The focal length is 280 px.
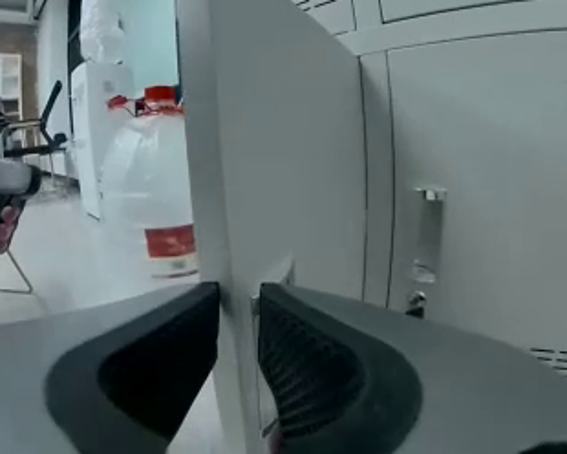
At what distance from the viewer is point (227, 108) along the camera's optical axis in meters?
0.100

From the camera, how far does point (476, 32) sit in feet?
0.656

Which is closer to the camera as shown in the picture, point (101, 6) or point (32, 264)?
point (32, 264)

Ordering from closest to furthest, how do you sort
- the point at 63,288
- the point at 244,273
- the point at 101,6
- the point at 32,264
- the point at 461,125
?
the point at 244,273, the point at 461,125, the point at 63,288, the point at 32,264, the point at 101,6

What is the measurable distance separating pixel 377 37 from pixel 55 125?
4.070 meters

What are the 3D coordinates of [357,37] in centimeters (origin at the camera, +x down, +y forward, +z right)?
(-20.6, 26.2, 9.1)

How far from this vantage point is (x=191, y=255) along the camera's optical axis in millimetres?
504

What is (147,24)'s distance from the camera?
1.574 meters

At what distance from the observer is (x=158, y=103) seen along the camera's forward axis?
47.5cm

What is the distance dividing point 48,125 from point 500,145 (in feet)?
13.878

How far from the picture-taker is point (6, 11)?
2.029 meters

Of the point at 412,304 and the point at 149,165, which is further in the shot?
the point at 149,165

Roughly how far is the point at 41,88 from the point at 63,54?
2.358 feet

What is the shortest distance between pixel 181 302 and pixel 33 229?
1.603 meters

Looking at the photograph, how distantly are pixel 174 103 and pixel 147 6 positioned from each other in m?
1.926

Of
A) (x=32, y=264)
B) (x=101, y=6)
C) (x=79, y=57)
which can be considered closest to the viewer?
(x=32, y=264)

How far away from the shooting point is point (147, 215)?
0.457 meters

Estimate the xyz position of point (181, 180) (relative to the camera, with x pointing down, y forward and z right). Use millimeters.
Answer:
(-77, 459, -177)

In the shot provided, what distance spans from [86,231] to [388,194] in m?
1.316

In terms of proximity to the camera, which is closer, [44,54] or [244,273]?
[244,273]

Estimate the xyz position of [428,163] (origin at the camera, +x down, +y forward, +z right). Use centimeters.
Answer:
(-5.9, 27.4, 15.4)

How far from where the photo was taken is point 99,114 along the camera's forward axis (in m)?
1.152

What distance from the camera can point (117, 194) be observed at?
17.99 inches
